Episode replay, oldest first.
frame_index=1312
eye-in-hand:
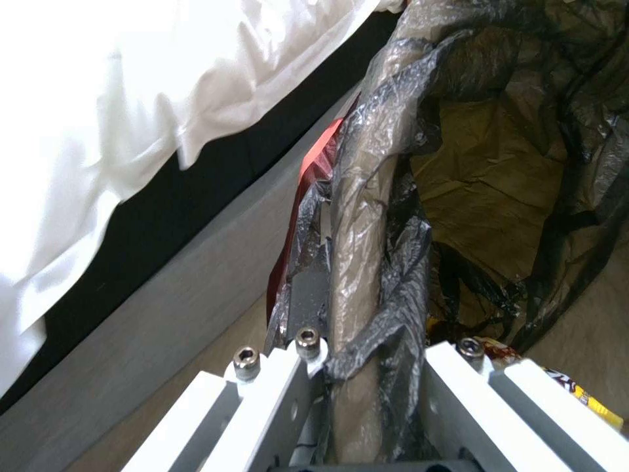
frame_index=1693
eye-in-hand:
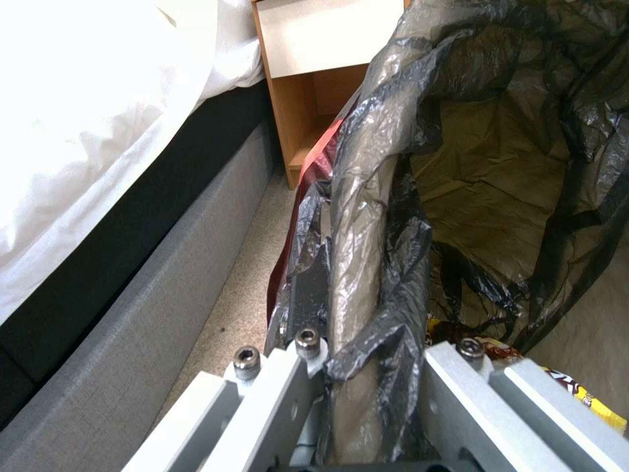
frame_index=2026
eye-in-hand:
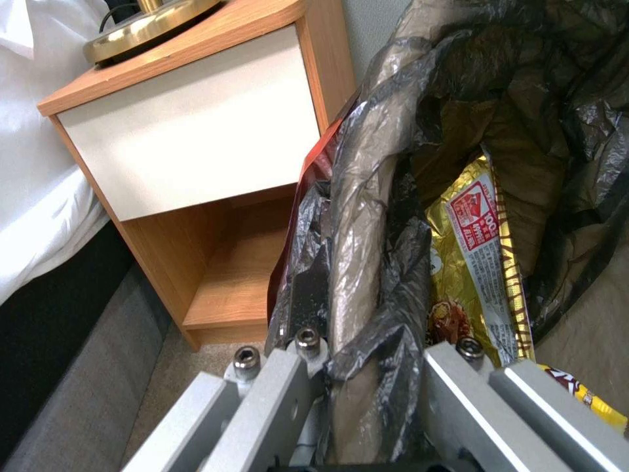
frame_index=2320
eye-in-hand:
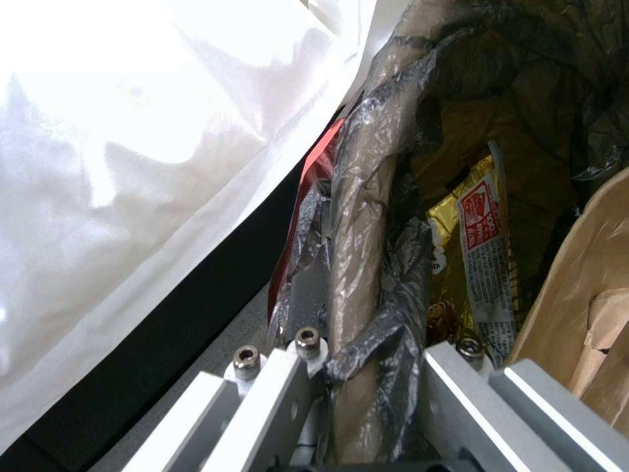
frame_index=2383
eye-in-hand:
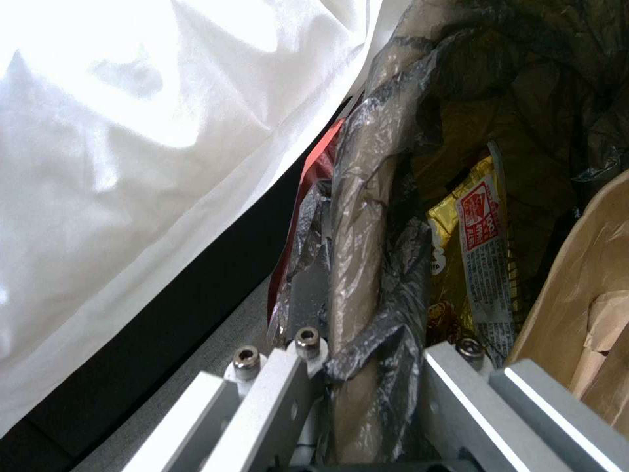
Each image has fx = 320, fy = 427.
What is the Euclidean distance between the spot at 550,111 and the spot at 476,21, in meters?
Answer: About 0.084 m apart.
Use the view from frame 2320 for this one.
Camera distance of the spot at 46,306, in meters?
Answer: About 0.230 m.
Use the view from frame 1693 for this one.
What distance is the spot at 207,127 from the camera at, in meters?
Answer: Roughly 0.619 m.
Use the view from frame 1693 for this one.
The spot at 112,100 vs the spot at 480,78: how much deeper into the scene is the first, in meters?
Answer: Around 0.244 m, I think.
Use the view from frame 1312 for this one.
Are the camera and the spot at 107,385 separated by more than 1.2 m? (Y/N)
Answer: N
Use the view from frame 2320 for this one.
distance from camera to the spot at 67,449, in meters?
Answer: That's 0.280 m.
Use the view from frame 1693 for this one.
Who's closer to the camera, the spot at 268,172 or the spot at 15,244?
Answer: It's the spot at 15,244.
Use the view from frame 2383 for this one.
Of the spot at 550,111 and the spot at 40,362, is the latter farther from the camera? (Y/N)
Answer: Y
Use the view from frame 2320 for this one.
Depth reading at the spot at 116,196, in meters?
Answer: Looks like 0.241 m.
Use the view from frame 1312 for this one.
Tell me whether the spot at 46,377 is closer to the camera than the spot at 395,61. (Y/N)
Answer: N
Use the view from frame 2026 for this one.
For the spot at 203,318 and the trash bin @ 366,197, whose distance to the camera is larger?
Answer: The spot at 203,318 is the farther one.
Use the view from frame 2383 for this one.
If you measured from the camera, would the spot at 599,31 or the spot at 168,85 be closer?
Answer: I'd say the spot at 599,31.
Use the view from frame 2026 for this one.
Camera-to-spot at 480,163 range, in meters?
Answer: Around 0.189 m.
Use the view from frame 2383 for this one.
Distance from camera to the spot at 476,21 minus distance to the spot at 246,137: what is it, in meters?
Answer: About -0.170 m.
